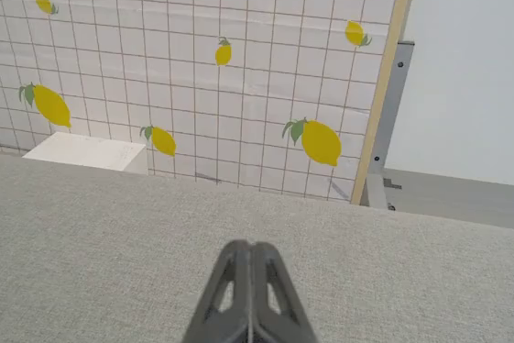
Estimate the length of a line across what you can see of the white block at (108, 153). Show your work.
True size ≈ 24.1 cm
Endpoints: (39, 144), (146, 159)
Size in pixels = √((146 − 39)² + (159 − 144)²) = 108 px
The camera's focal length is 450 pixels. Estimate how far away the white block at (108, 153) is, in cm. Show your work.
Depth = focal length × true size / size in pixels = 450 × 24.1 / 108 = 100.4 cm
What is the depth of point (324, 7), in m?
0.778
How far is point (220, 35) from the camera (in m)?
0.844
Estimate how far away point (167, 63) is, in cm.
89.8
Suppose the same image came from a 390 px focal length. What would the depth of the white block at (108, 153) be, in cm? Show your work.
Depth = focal length × true size / size in pixels = 390 × 24.1 / 108 = 87.0 cm
